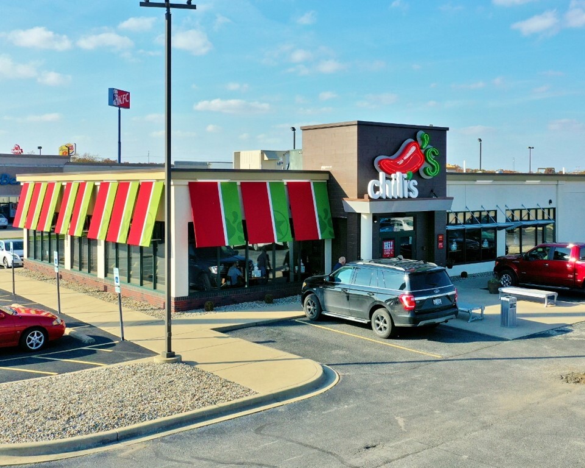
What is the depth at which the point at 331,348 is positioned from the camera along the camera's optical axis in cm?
1480

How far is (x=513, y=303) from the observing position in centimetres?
1695

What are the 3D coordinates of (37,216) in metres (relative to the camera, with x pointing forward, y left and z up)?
(28.02, 11.44, 0.81)

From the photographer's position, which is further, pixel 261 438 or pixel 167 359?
pixel 167 359

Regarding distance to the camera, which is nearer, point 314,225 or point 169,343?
point 169,343

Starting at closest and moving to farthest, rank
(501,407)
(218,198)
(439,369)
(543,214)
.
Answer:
(501,407) < (439,369) < (218,198) < (543,214)

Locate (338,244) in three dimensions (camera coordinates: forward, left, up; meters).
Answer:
(22.28, -1.64, -0.38)

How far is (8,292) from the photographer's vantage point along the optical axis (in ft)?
74.7

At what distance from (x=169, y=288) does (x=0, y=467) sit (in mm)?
5331

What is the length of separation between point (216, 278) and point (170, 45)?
8.71 metres

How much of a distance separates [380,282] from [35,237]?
778 inches

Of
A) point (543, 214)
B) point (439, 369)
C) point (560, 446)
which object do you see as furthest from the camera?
point (543, 214)

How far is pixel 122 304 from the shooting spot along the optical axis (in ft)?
66.5

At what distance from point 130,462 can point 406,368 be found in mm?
6503

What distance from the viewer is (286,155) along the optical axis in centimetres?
2842

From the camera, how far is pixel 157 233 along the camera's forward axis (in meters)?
20.4

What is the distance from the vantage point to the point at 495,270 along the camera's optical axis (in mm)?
23734

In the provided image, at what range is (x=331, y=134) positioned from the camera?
73.8 ft

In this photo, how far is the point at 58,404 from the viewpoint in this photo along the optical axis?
404 inches

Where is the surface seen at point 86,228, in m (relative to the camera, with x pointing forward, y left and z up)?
(24.78, 8.18, 0.23)

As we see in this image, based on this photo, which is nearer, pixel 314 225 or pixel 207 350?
pixel 207 350

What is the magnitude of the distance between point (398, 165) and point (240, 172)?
20.0 feet

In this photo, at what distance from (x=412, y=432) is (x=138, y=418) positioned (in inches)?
167
